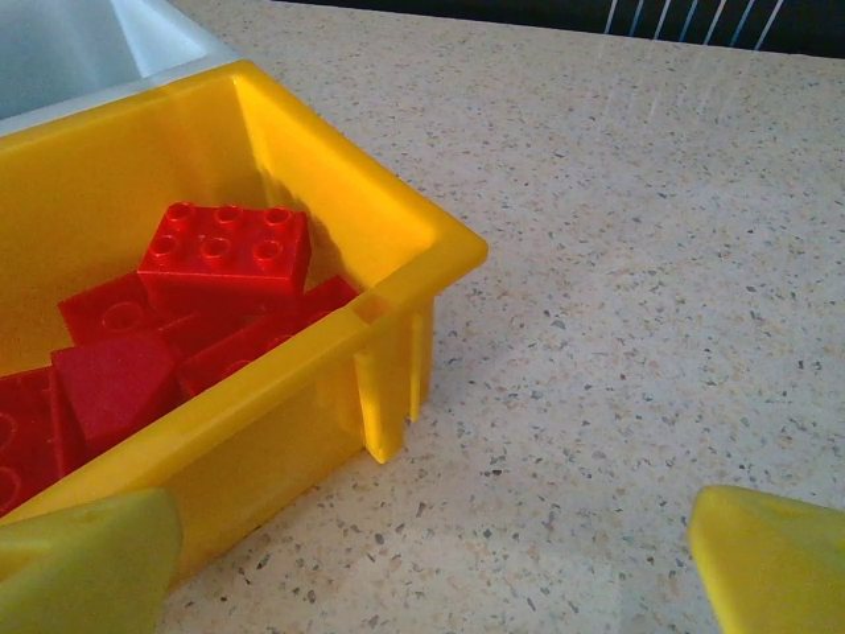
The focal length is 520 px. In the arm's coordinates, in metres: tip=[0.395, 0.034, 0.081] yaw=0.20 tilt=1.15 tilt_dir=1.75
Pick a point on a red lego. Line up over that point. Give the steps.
Red lego: pixel (233, 256)
Where the gripper would land: (421, 600)
Gap right in the image ≈ -0.062 m
Gap up in the image ≈ 0.087 m
Image right, in the arm's axes = (cos(yaw), sin(yaw)) = (cos(0.20), sin(0.20)) = (0.980, 0.199)
Image up, in the arm's axes = (-sin(yaw), cos(yaw)) = (-0.199, 0.980)
Move = gap right · image right + gap up · image up = -0.062 · (0.980, 0.199) + 0.087 · (-0.199, 0.980) = (-0.078, 0.073) m
Target = tip + move = (0.395, 0.034) + (-0.078, 0.073) = (0.317, 0.107) m
Length of the move = √((-0.078)² + 0.073²) = 0.107 m
Lined up before moving (within 0.02 m)? 0.107 ≥ 0.02, so no
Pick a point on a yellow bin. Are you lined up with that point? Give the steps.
Yellow bin: pixel (215, 138)
Where the gripper would land: (421, 600)
Gap right in the image ≈ -0.074 m
Gap up in the image ≈ 0.129 m
Image right, in the arm's axes = (cos(yaw), sin(yaw)) = (cos(0.20), sin(0.20)) = (0.980, 0.199)
Image up, in the arm's axes = (-sin(yaw), cos(yaw)) = (-0.199, 0.980)
Move = gap right · image right + gap up · image up = -0.074 · (0.980, 0.199) + 0.129 · (-0.199, 0.980) = (-0.098, 0.112) m
Target = tip + move = (0.395, 0.034) + (-0.098, 0.112) = (0.297, 0.146) m
Length of the move = √((-0.098)² + 0.112²) = 0.149 m
Lined up (within 0.02 m)? 0.149 ≥ 0.02, so no
